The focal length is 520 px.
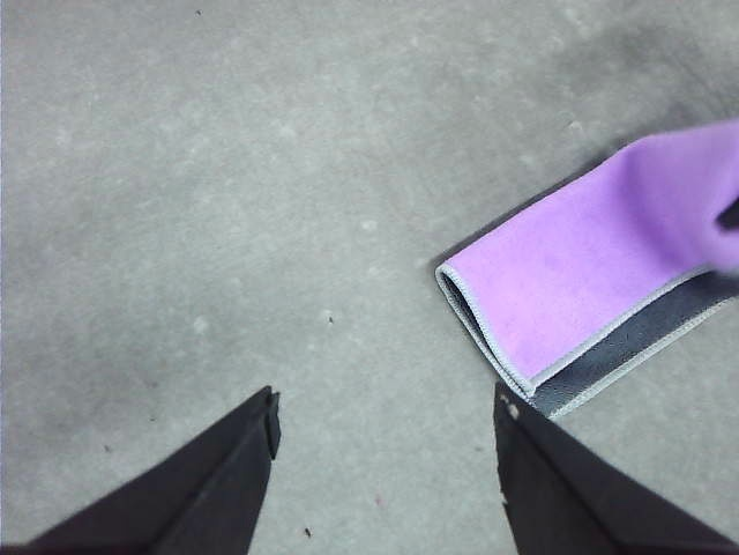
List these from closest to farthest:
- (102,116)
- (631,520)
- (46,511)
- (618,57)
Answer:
(631,520), (46,511), (102,116), (618,57)

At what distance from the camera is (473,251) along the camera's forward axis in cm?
34.5

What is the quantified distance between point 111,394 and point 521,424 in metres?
0.286

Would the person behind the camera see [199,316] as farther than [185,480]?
Yes

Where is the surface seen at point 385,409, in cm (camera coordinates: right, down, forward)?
(0.0, 8.4, 33.3)

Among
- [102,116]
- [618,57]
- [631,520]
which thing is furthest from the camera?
[618,57]

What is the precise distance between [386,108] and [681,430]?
0.304 meters

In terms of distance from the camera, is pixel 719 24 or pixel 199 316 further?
pixel 719 24

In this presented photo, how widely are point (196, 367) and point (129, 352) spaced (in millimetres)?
41

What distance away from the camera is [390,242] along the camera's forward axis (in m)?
0.361

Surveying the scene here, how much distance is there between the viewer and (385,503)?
319mm

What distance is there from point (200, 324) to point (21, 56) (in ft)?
0.754

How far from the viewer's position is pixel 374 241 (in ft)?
1.181

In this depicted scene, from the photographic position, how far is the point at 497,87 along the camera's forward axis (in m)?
0.404

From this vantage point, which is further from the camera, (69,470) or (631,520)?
(69,470)

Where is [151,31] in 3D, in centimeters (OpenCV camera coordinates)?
(-16.7, -17.6, 38.0)

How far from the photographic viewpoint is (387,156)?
1.238ft

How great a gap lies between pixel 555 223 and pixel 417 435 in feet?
0.562

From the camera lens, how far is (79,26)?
0.374 metres

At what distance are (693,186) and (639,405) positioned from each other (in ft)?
0.504

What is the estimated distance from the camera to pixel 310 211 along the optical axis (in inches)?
14.18

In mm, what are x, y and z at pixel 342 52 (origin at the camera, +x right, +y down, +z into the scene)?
(-32, -168, 395)

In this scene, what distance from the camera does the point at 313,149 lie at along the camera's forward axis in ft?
1.220
